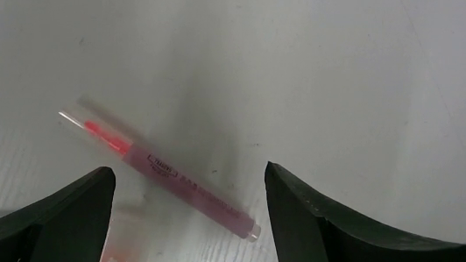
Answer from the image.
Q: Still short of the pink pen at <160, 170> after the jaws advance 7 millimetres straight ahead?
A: yes
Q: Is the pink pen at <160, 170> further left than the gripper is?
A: yes
